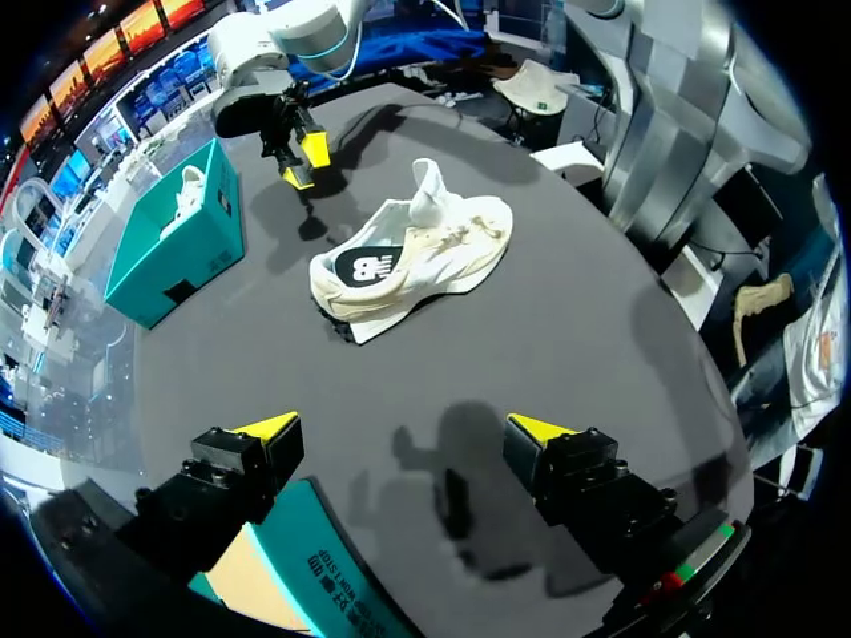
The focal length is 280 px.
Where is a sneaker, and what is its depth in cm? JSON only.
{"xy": [414, 254], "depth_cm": 28.5}
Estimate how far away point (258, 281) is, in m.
0.41
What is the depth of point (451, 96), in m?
2.17
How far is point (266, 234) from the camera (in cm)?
45.9
